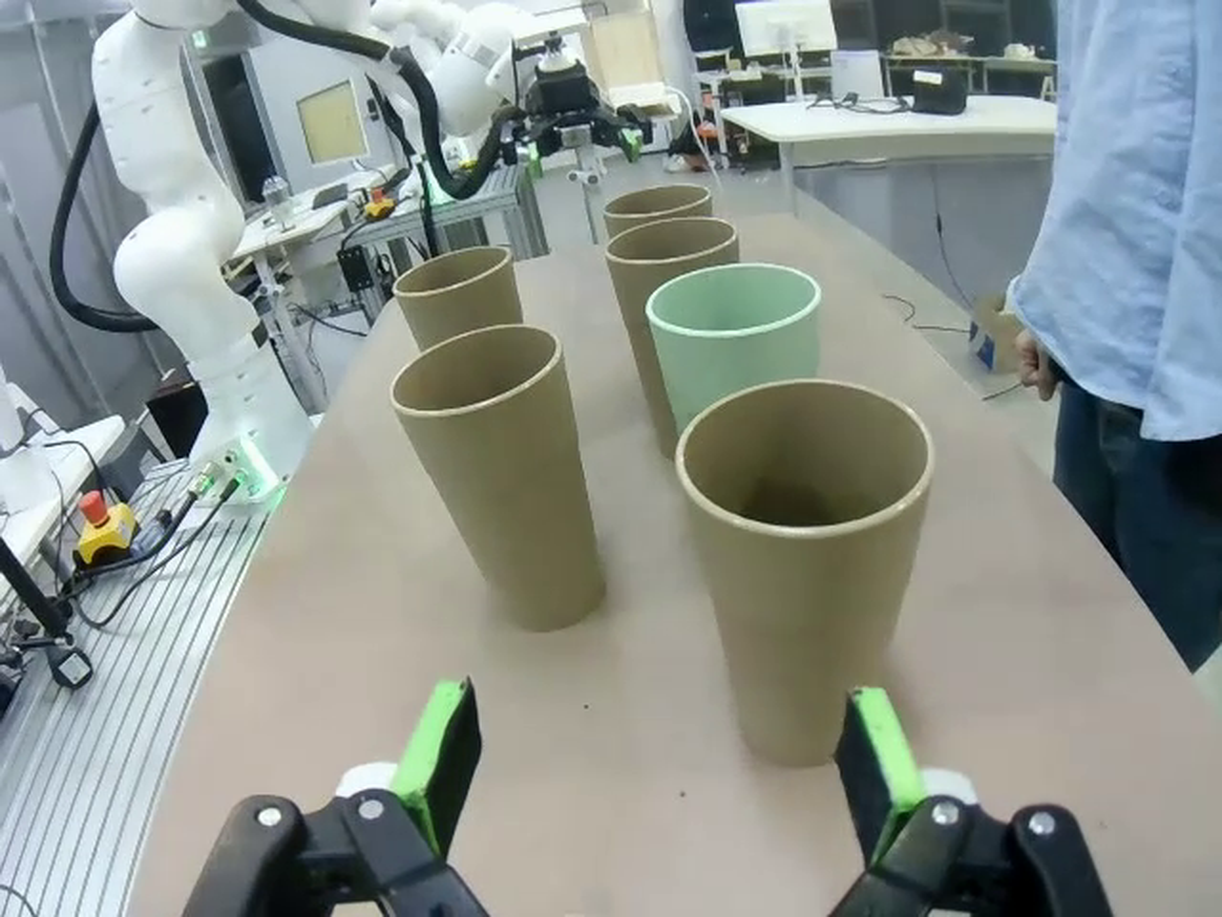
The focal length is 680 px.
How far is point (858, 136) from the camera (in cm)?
146.8
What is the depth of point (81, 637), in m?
0.683
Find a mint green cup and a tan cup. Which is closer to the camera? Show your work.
Mint green cup: pixel (739, 306), depth ≈ 37.2 cm
Tan cup: pixel (804, 476), depth ≈ 27.8 cm
Depths: 27.8 < 37.2
Answer: tan cup
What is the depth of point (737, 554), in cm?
21.2
